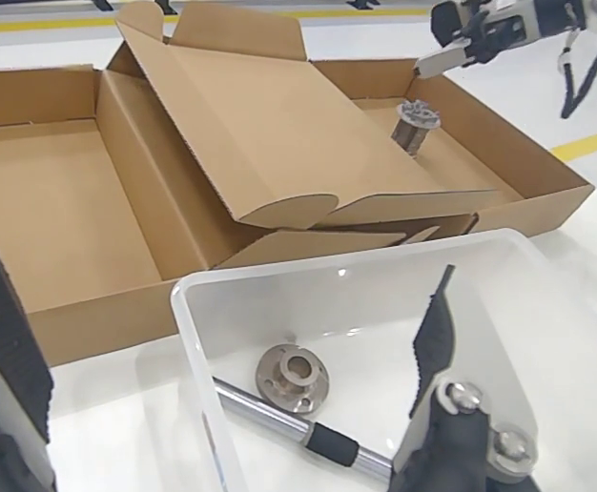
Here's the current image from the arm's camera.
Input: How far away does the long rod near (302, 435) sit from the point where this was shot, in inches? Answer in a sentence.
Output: The picture puts the long rod near (302, 435) at a depth of 13.0 in.
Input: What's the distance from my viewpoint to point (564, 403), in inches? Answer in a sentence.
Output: The range from the camera to point (564, 403) is 15.7 in.
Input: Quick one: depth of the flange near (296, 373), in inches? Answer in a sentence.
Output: The distance from the camera to the flange near (296, 373) is 14.0 in.
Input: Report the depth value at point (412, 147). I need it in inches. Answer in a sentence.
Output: The depth at point (412, 147) is 24.1 in.
